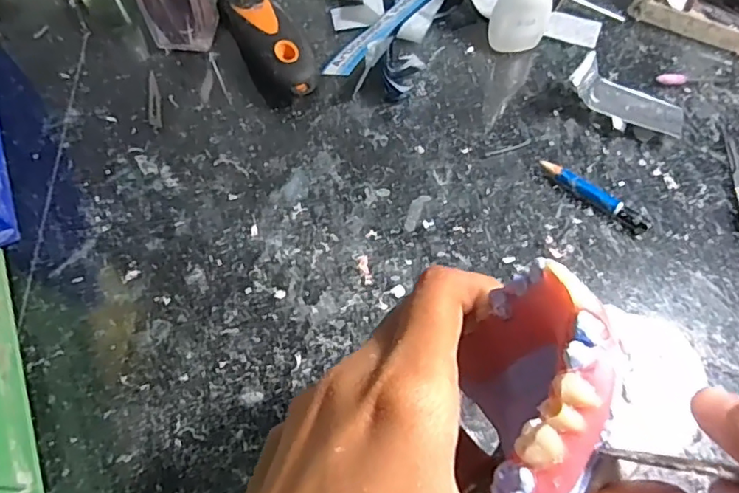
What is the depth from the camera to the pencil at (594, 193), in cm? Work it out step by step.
Opposite edges: (539, 162), (647, 230)
True size across the line of sight ≈ 6.8 cm
Apparent size = √((647 - 539)² + (230 - 162)²) = 128 px
Focal length ≈ 560 px
Distance = focal length × true size / apparent size = 560 × 6.8 / 128 = 29.8 cm
